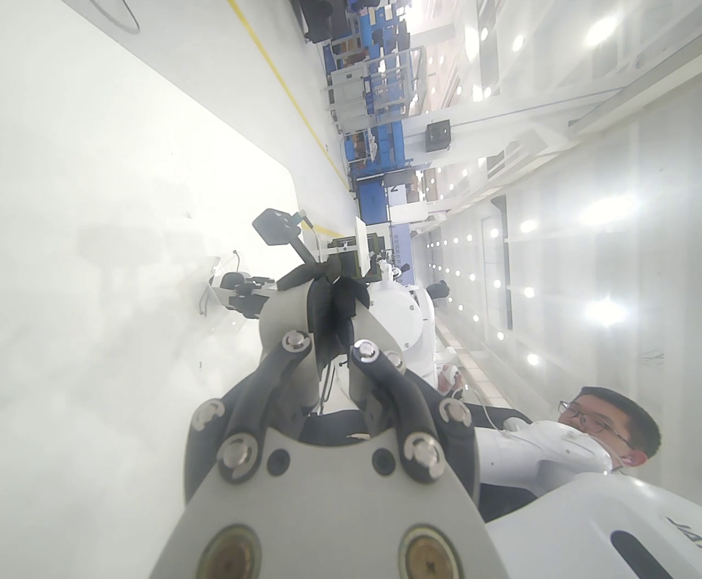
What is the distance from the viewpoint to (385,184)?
5.34 metres

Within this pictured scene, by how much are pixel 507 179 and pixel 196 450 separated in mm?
6220

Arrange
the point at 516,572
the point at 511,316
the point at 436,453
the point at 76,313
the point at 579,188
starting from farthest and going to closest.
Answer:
the point at 511,316
the point at 579,188
the point at 516,572
the point at 76,313
the point at 436,453

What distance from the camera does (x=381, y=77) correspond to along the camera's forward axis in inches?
167.52

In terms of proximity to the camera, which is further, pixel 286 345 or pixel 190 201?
pixel 190 201

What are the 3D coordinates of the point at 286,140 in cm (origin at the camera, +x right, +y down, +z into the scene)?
(-53.8, -154.7, 257.1)

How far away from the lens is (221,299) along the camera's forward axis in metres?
0.35

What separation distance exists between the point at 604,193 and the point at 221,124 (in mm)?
5225

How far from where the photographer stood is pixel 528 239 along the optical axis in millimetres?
4720

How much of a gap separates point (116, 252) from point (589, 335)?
547.9cm

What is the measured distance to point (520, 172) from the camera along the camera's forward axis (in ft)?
14.89

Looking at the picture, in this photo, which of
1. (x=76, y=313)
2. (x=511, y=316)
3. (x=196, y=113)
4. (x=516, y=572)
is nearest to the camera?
(x=76, y=313)

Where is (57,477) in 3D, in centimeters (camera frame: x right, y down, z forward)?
(-21.5, 14.6, 18.7)

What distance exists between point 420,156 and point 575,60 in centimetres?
238.9

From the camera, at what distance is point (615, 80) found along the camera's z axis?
3475 millimetres

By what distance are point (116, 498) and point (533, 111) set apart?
585.3 centimetres

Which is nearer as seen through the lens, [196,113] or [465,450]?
[465,450]

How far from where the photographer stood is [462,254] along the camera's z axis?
6383mm

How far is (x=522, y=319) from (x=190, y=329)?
20.044 feet

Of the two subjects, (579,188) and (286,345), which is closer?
(286,345)

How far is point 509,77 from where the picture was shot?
4.25m

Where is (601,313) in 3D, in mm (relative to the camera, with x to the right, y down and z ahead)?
(3892, 386, 3609)

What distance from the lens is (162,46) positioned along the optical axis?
1.22m
